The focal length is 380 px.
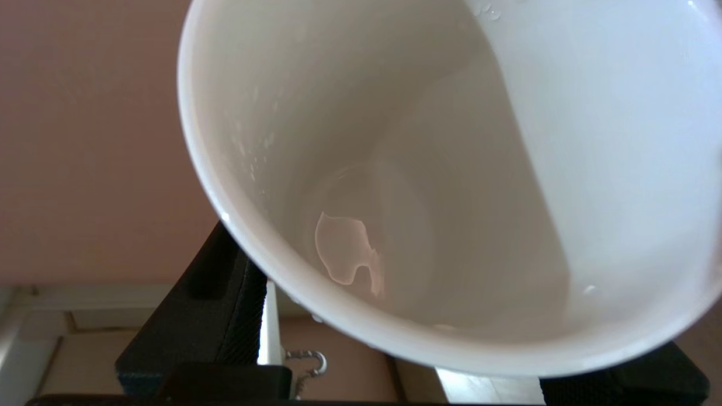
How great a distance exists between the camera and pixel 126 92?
0.287 metres

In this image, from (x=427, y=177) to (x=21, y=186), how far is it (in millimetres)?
350

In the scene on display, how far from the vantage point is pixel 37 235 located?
0.341 meters

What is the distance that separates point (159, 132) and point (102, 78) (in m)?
0.055

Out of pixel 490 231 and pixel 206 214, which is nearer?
pixel 490 231

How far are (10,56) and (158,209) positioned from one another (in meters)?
0.156

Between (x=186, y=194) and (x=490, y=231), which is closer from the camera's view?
(x=490, y=231)

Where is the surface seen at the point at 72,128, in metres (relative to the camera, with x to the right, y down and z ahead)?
(-0.226, -0.059, 0.293)

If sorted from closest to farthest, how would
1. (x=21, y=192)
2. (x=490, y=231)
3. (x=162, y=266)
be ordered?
1. (x=490, y=231)
2. (x=21, y=192)
3. (x=162, y=266)

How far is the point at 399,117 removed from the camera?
0.141 metres

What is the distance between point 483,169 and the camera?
0.133 m

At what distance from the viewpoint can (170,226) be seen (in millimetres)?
376

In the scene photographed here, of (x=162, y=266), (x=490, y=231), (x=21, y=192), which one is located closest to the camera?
(x=490, y=231)

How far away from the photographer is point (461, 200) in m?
0.139

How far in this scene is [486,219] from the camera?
0.429 feet

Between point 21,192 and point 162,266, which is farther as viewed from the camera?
point 162,266

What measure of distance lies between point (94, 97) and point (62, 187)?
0.308 ft

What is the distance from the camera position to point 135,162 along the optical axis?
325 mm

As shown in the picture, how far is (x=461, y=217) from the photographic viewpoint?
13.9 centimetres

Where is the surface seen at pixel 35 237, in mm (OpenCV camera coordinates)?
(-300, 32, 342)

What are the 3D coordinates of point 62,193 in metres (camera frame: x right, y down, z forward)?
(-0.260, -0.009, 0.324)

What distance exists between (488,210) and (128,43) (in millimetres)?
276

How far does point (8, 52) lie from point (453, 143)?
30.4 cm
